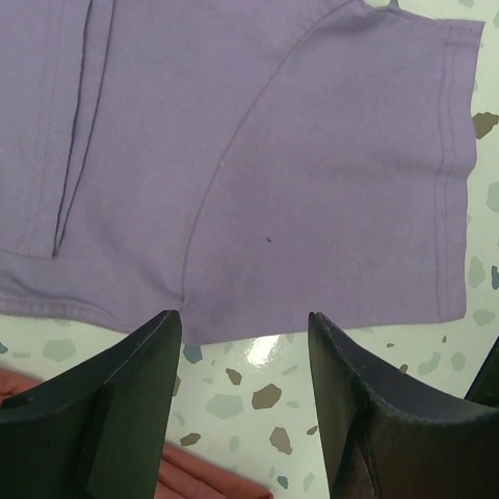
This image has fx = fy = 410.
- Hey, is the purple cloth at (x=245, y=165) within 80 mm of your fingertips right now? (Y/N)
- N
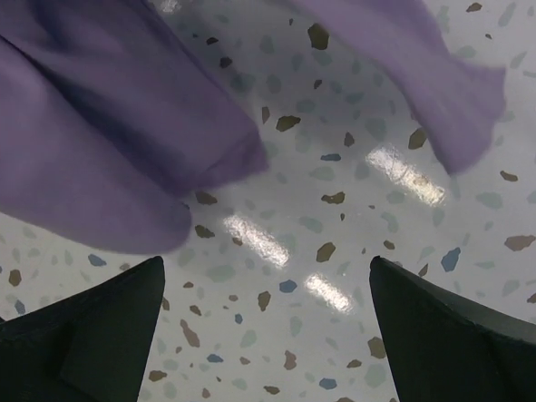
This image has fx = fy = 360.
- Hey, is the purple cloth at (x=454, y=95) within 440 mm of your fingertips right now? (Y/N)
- Y
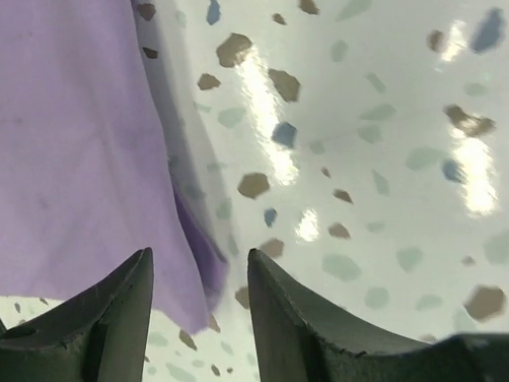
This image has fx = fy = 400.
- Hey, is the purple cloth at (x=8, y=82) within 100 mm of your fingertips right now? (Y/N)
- N
